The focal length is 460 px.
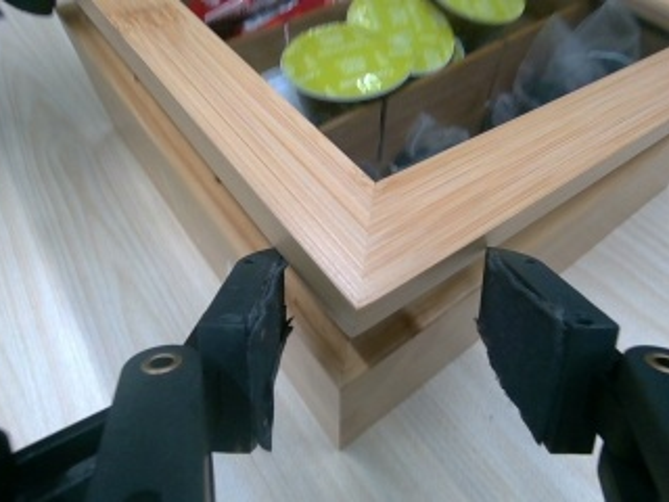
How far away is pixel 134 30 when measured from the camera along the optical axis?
15.6 cm

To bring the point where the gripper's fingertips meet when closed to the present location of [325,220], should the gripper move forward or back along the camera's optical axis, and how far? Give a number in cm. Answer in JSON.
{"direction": "back", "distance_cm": 2.0}

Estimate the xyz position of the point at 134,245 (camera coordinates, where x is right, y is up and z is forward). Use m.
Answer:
(-0.099, 0.003, 0.227)

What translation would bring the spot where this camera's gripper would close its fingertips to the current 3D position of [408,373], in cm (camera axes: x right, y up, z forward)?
(1.3, -3.3, 3.5)

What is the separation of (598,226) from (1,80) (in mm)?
368

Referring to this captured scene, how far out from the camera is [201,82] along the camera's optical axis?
0.129m

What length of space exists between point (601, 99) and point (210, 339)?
0.444 ft

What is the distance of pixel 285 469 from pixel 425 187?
124mm

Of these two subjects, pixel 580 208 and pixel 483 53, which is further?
pixel 483 53

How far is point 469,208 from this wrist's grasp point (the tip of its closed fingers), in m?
0.028

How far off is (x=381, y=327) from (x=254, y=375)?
48mm

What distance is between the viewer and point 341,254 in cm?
8.7

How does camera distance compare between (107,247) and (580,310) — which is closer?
(580,310)

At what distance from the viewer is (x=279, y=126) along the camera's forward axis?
11.2 centimetres

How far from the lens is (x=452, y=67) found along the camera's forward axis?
0.185 meters

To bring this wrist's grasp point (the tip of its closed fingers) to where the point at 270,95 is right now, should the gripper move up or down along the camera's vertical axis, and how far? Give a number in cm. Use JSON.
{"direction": "up", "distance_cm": 4.9}

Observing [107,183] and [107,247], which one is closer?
[107,247]

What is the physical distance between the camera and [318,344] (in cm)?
10.5

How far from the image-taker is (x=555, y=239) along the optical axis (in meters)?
0.151

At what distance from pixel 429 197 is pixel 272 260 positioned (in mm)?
36

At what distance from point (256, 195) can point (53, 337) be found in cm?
15.6

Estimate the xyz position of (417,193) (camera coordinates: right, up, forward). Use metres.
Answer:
(0.018, 0.012, 0.097)

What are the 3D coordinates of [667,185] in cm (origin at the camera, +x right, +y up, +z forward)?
(18.5, 3.7, 24.6)

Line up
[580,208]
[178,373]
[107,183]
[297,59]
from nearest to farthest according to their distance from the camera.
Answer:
1. [178,373]
2. [580,208]
3. [297,59]
4. [107,183]

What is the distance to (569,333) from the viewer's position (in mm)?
66

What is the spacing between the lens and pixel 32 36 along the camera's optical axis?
1.095ft

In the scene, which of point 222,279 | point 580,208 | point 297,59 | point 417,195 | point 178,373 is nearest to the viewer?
point 178,373
